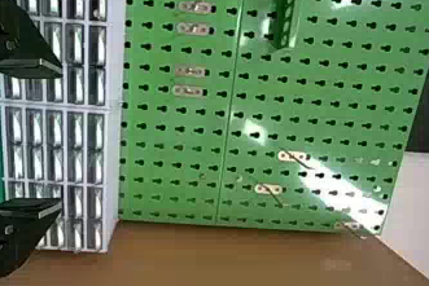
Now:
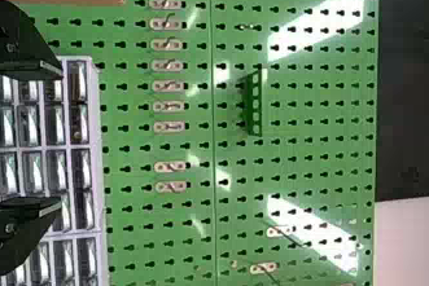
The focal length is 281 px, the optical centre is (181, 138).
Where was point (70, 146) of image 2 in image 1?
[88, 22]
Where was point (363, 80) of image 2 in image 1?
[428, 2]
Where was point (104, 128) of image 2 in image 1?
[128, 22]
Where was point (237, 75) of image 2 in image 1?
out of view
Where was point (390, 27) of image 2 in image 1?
out of view
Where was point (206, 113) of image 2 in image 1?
[234, 19]
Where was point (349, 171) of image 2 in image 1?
[383, 107]
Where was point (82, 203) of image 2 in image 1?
[95, 80]
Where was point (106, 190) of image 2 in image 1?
[125, 85]
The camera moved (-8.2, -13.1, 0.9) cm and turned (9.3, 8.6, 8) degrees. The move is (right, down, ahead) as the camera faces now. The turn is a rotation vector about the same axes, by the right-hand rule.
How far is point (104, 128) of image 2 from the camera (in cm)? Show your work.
Match in image 1: (128, 22)
Lens distortion: small
Without the rotation = (128, 22) rotated by (-9.3, -8.6, -8) degrees = (74, 80)
Shift in y = 80 − 128 = -48 px
Pixels from centre = 80 − 138 = -58 px
Depth = (focal length × move down − pixels from centre × move ahead) ÷ shift = (281 × (-13.1) − (-58) × 0.9) ÷ (-48) = (-3681.1 − (-52.2)) ÷ (-48) = -3628.9 ÷ (-48) = 75.6 cm
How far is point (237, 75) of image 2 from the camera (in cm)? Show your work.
Match in image 1: out of view, so can't triangulate
Estimated depth ≈ 80.2 cm
